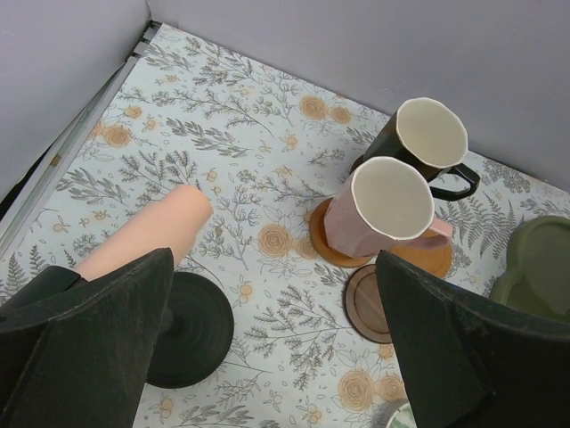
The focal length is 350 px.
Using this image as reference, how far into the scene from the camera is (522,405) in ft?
0.21

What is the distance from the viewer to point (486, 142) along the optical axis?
501 millimetres

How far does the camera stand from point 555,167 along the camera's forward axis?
1.655 feet

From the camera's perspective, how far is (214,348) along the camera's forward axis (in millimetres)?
340

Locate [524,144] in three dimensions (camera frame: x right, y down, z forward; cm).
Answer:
(34.4, -10.2, 48.2)

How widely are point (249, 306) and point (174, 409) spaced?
4.71 inches

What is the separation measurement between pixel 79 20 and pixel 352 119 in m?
0.34

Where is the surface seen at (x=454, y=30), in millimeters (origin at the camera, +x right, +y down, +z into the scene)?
(189, -200, 370)

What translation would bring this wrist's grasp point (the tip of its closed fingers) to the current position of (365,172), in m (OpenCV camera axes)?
(0.085, -0.061, 0.186)

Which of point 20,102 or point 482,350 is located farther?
point 20,102

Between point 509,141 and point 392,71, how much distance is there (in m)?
0.20

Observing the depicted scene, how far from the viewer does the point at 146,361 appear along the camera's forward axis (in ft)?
0.40

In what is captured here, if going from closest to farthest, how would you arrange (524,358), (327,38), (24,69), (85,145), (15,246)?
(524,358) < (24,69) < (15,246) < (85,145) < (327,38)

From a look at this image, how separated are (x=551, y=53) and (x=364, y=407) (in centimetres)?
41.8

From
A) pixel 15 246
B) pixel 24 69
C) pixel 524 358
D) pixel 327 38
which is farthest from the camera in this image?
pixel 327 38

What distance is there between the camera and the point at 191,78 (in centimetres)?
46.1

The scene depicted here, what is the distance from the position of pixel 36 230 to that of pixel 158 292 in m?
0.30

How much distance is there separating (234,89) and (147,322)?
1.321 ft

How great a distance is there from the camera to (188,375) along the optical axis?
32.8cm

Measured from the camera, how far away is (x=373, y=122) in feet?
1.63

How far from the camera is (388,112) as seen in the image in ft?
1.65

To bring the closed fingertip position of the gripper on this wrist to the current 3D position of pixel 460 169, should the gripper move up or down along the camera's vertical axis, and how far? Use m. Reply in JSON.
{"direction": "up", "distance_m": 0.067}

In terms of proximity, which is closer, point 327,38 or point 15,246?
point 15,246

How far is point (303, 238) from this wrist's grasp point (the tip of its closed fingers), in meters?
0.27

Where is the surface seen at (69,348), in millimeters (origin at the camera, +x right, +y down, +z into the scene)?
(-47, 29, 78)

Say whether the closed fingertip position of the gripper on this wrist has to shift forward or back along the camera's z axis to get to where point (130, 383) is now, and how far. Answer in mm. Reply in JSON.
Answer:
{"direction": "back", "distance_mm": 40}

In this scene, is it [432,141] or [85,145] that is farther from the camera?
[85,145]
